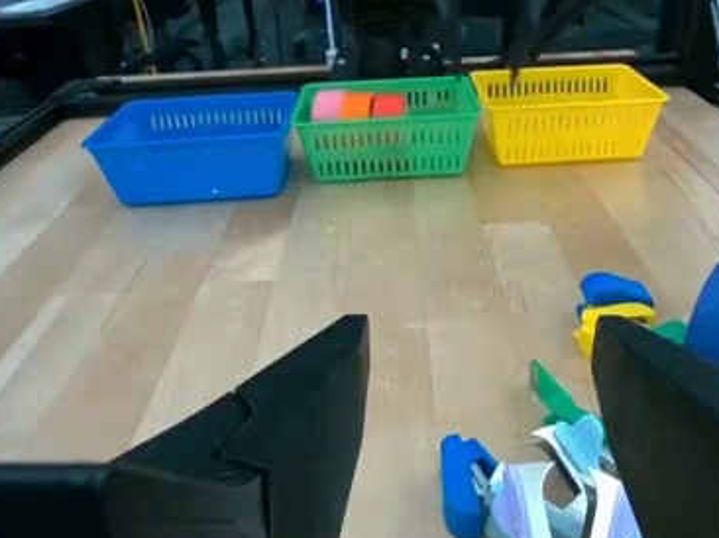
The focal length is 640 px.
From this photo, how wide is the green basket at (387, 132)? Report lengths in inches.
5.5 in
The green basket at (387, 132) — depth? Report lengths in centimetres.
49.9 cm
